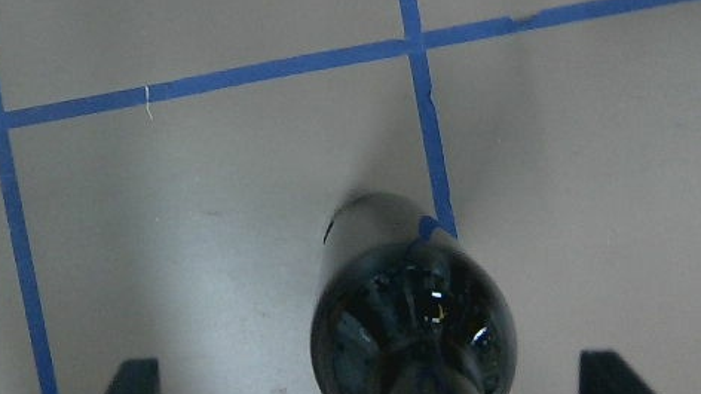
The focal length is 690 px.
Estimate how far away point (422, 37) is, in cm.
38.4
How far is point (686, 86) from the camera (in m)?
0.382
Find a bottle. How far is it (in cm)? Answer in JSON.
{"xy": [410, 330], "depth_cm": 21.6}
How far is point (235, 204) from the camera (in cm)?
38.9
